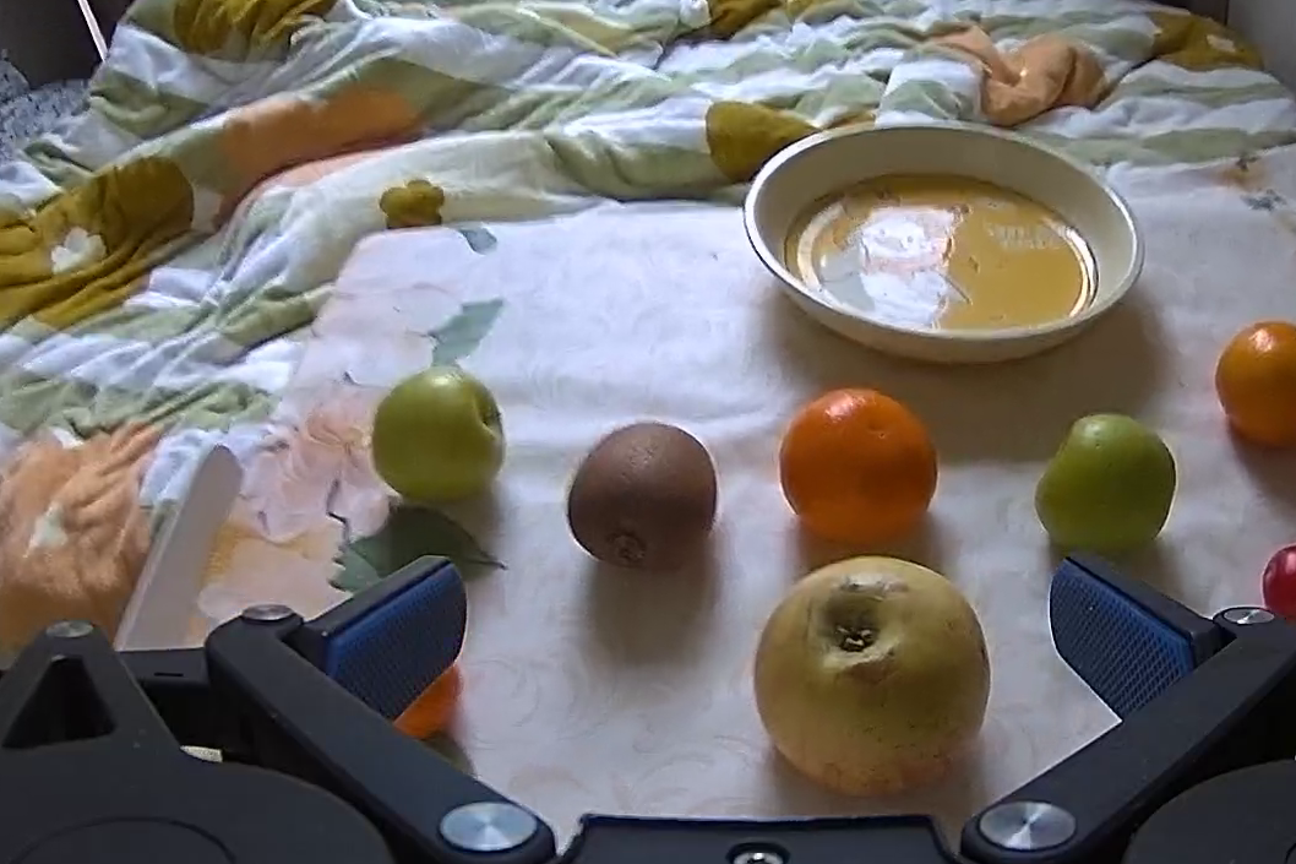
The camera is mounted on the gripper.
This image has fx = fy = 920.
Operator: Is the kiwi at (642,494) more than 10 cm in width? Yes or no?
Robot: no
Operator: Need the farther of the big yellow pear at (871,674) and the floral table at (636,298) from the camera. Answer in a sentence.
Robot: Out of the big yellow pear at (871,674) and the floral table at (636,298), the one further from the camera is the floral table.
Operator: Depth-wise, which is further back, the rumpled floral quilt at (268,139) or the kiwi at (642,494)? Answer in a sentence.
Robot: Checking the rumpled floral quilt at (268,139) against the kiwi at (642,494), the farther from the camera turns out to be the rumpled floral quilt.
